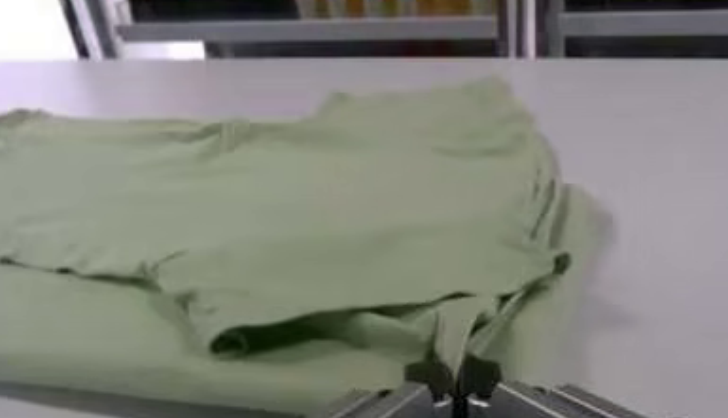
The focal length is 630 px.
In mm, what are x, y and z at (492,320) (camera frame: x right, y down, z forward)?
(57, 50, 273)

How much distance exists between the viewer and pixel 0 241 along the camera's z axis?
416 millimetres

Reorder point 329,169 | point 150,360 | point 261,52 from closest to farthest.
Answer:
point 150,360 → point 329,169 → point 261,52

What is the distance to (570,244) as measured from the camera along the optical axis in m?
0.331

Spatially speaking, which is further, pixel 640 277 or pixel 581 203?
pixel 581 203

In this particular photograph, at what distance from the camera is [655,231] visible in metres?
0.339

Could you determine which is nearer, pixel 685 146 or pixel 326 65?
pixel 685 146

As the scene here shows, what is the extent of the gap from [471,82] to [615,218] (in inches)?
10.40

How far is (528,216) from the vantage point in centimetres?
35.6

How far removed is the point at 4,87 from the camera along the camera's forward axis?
81.2cm

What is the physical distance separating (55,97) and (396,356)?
24.20 inches

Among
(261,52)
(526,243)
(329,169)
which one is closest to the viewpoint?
(526,243)

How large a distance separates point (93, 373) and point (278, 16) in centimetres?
114.5

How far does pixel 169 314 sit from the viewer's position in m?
0.326

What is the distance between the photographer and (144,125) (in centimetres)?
57.5

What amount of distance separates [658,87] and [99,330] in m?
0.469

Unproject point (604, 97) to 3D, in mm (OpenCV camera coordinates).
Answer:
(209, -97, 527)

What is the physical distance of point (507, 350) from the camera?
10.50 inches

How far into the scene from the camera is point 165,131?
551mm

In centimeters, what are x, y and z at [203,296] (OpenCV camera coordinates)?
(-7.6, 4.2, 30.9)

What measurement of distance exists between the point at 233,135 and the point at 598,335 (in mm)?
347

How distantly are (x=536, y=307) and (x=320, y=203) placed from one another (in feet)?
0.575

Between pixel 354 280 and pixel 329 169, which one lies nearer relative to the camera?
pixel 354 280
